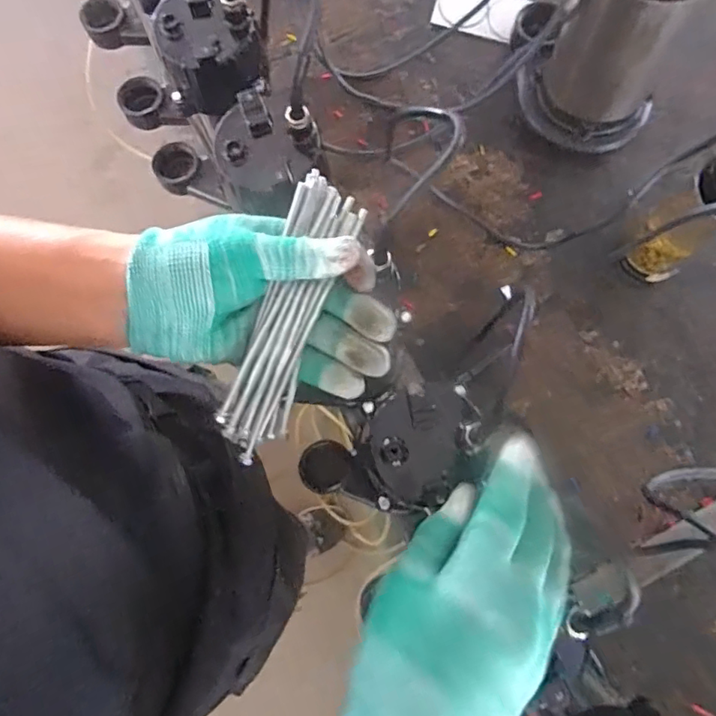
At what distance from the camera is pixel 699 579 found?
1.872ft

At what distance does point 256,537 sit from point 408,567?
0.737 feet

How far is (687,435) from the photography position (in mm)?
589

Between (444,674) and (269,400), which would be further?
(269,400)

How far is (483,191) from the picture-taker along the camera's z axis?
2.133ft

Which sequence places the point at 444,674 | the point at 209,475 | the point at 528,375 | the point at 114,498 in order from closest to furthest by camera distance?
the point at 444,674 → the point at 114,498 → the point at 209,475 → the point at 528,375

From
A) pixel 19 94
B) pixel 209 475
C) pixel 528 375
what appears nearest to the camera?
pixel 209 475

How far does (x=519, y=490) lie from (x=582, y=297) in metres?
0.411

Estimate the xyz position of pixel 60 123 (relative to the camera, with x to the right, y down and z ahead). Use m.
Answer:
(-1.017, -0.803, 1.784)

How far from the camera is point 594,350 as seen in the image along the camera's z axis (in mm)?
614

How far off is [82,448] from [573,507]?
48.0 centimetres

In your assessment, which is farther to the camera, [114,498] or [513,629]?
[114,498]

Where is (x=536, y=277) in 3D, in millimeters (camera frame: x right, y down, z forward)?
(213, -97, 629)

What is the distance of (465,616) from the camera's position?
247 millimetres

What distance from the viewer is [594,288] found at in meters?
0.623

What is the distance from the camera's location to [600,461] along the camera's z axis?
0.588 metres

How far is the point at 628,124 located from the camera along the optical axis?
2.038 feet

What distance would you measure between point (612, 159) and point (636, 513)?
1.345ft

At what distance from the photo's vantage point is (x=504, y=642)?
245 millimetres

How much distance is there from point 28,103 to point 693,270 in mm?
2016

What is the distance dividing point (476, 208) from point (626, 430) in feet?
1.022

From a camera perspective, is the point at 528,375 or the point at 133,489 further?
the point at 528,375

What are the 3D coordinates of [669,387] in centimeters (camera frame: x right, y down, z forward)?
(35.6, 3.3, 60.6)
